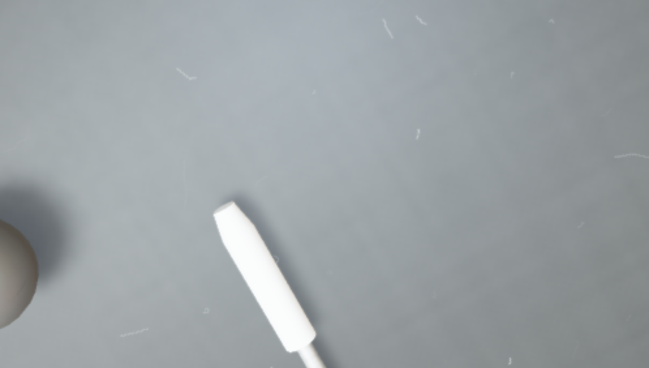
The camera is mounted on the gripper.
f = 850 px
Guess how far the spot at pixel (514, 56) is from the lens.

190mm

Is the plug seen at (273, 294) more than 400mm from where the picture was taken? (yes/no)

no

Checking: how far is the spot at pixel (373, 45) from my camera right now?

189mm

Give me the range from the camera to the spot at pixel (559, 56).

190mm

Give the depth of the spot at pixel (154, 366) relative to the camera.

209mm

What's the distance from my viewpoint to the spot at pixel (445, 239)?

201mm

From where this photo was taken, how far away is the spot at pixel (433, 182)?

197mm

